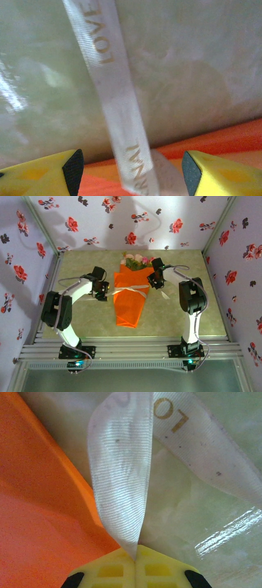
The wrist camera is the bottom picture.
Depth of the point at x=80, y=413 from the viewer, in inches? 3.7in.
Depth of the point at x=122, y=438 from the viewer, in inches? 3.0in.
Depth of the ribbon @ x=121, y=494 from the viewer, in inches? 3.1in.
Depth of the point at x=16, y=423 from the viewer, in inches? 4.2in.
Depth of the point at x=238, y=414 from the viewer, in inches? 2.7in.
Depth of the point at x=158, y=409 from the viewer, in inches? 3.0in.
